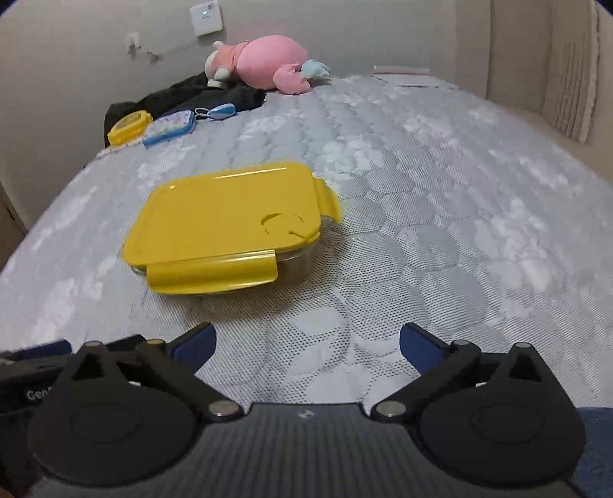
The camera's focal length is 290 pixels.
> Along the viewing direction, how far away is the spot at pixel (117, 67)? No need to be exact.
Maybe 922 mm.
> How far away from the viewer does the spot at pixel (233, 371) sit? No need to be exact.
Estimated at 214 mm.
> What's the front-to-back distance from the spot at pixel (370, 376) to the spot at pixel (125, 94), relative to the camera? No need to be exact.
by 832 mm
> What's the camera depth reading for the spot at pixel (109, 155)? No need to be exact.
Maybe 689 mm.
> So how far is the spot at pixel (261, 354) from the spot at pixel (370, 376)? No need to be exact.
89 mm or so.
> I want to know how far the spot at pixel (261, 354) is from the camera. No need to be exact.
224 mm.
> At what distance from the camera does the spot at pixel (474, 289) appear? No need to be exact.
243 mm, roughly.
